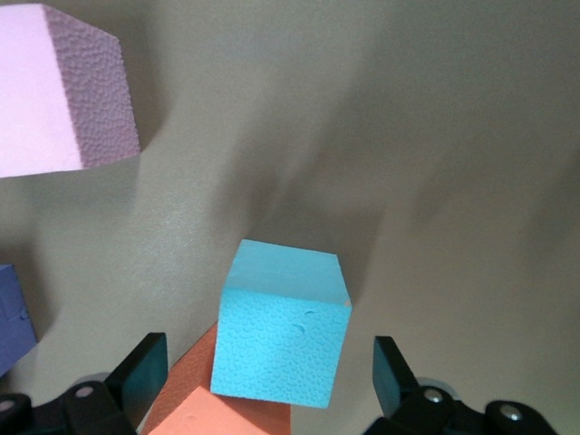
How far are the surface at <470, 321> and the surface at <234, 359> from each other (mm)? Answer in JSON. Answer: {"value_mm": 159}
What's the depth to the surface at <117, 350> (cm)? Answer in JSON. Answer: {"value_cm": 23.5}
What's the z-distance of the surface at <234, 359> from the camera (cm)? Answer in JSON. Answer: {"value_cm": 16.5}
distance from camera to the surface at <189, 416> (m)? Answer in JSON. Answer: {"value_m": 0.179}
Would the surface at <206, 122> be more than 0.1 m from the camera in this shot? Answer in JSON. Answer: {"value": true}
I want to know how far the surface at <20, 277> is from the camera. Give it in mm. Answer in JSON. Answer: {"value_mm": 219}
